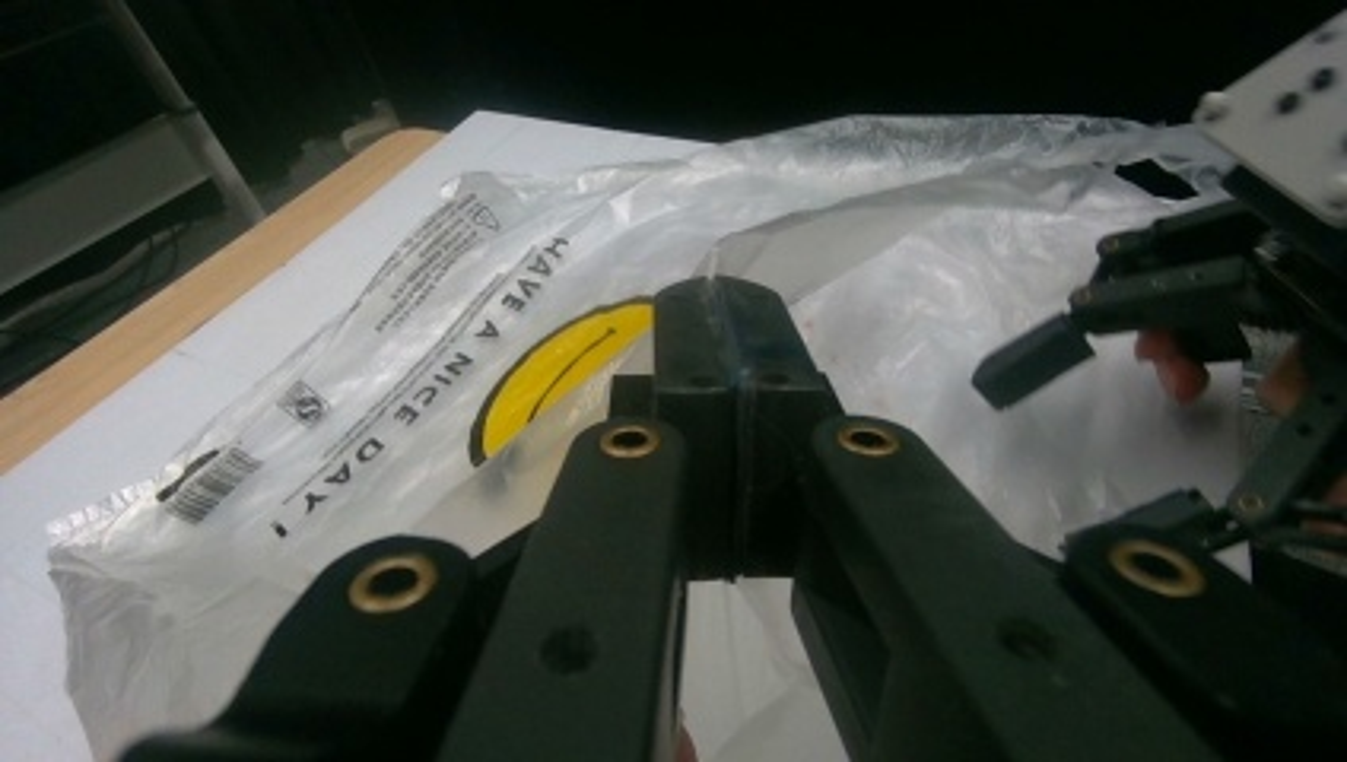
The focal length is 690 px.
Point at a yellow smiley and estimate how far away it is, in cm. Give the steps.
Location: (557, 373)
Edges: (471, 434), (643, 299)
Size in pixels = √((643 − 471)² + (434 − 299)²) = 219 px
True size ≈ 10.9 cm
Distance = focal length × true size ÷ size in pixels = 690 × 10.9 ÷ 219 = 34.3 cm
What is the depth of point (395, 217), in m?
0.446
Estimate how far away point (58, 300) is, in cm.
160.5
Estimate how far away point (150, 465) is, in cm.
32.0
